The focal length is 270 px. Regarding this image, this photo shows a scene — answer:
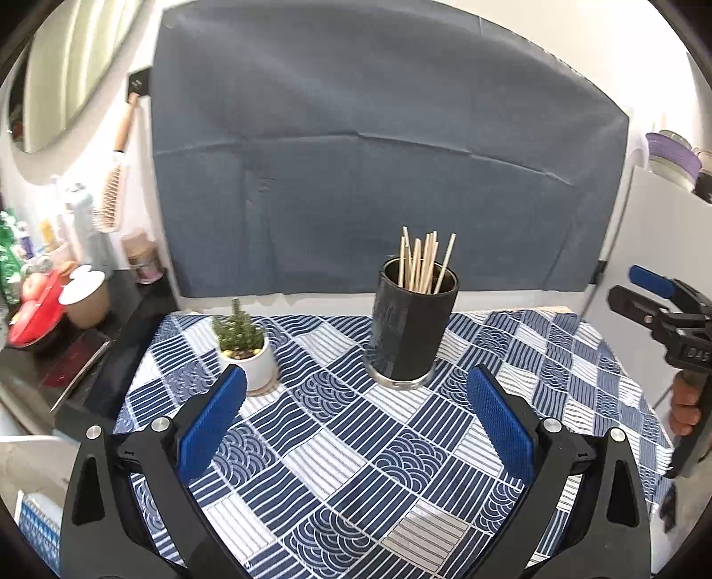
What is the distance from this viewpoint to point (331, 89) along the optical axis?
345 mm

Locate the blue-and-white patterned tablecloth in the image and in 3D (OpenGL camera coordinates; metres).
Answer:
(337,450), at (-0.020, -0.191, -0.289)

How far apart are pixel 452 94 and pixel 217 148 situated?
41.0 cm

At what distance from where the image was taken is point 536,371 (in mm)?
408

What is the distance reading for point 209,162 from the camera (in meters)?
0.380

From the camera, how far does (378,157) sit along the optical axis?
16.35 inches

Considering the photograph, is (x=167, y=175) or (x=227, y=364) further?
(x=167, y=175)

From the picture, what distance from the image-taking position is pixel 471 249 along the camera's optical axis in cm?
53.7

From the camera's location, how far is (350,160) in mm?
414

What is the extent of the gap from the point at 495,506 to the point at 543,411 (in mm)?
188

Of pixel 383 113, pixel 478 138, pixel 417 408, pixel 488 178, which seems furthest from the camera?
pixel 488 178

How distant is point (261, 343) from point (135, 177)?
1.344 ft

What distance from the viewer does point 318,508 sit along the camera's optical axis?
0.729 ft

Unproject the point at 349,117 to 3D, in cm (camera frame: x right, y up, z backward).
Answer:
(-0.8, 27.4, -37.4)

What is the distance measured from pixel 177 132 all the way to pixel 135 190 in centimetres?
14.7

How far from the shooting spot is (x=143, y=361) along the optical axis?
349 mm

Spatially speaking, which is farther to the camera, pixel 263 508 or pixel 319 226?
pixel 319 226

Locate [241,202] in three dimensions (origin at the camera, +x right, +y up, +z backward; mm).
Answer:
(-195, 152, -429)

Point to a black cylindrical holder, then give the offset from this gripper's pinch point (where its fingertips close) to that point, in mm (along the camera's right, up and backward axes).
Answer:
(411, 332), offset (69, -16, -197)
